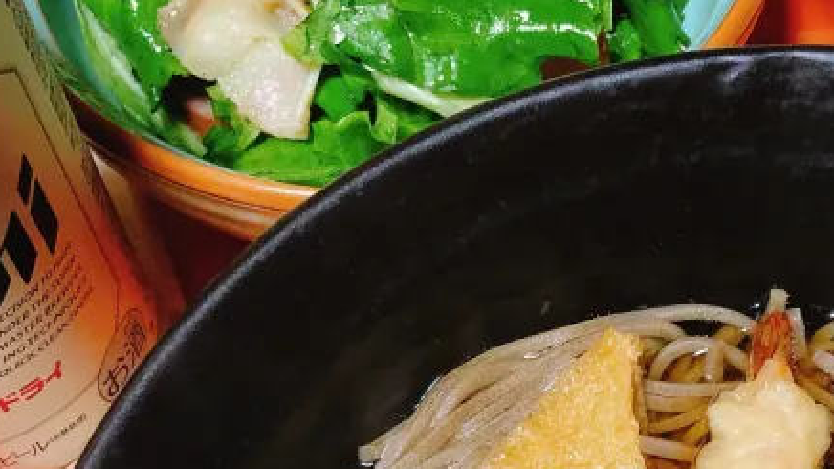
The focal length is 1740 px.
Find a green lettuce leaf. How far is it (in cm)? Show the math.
Position in the image: (450, 25)
Endpoints: (308, 18), (607, 29)
Size in pixels = sqrt((607 - 308)^2 + (29 - 18)^2) = 299 px
Physical size: about 5.3 cm
Depth = focal length * physical size / size in pixels = 1740 * 5.3 / 299 = 30.8 cm
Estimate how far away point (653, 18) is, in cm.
32.1
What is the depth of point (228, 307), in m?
0.237
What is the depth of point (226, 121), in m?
0.318
